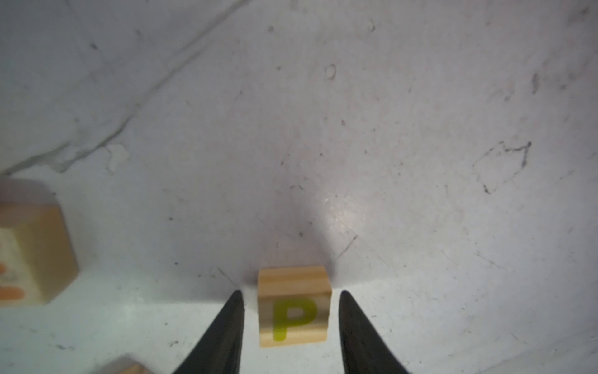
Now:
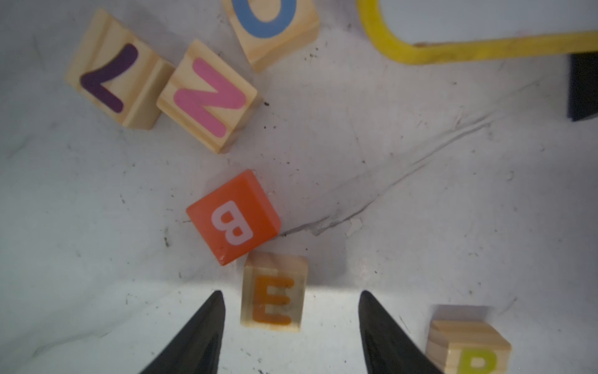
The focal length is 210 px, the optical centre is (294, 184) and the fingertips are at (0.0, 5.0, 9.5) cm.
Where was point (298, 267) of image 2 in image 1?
[16, 221]
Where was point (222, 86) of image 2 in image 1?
out of view
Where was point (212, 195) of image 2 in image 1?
out of view
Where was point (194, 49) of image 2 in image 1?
out of view
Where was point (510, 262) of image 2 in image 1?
[344, 195]
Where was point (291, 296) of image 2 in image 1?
[5, 261]
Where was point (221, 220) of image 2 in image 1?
out of view
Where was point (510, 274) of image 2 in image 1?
[346, 209]
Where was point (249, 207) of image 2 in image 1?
out of view
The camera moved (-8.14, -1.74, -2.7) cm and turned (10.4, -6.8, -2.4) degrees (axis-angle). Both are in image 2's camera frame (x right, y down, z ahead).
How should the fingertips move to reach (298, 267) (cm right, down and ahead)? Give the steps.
Same point in image 1: (16, 221)
Lens distortion: small
Without the rotation = (16, 221) rotated by (-10.4, 6.8, 2.4) degrees = (65, 244)
Shift in x = 65 - 298 = -233 px
Pixels from centre = 65 - 294 = -229 px
Depth = (focal length * move right - pixels from centre * move ahead) / shift = (210 * (-8.14) - (-229) * (-2.7)) / (-233) = (-1709.4 - 618.3) / (-233) = -2327.7 / (-233) = 10.0 cm
Right of the camera ≈ 0.2 cm
Down from the camera ≈ 3.7 cm
From the fingertips = (right, down, depth) - fingertips = (0.2, 3.7, 10.0) - (0.0, 5.0, 9.5) = (0.2, -1.3, 0.5) cm
Would closing now pinch that exact spot? maybe
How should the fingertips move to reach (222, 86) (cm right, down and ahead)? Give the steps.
Same point in image 1: out of view, so can't triangulate
Depth ≈ 8.1 cm
Right of the camera ≈ -2.8 cm
Down from the camera ≈ -3.5 cm
From the fingertips = (right, down, depth) - fingertips = (-2.8, -3.5, 8.1) - (0.0, 5.0, 9.5) = (-2.8, -8.5, -1.4) cm
Would closing now pinch that exact spot? no
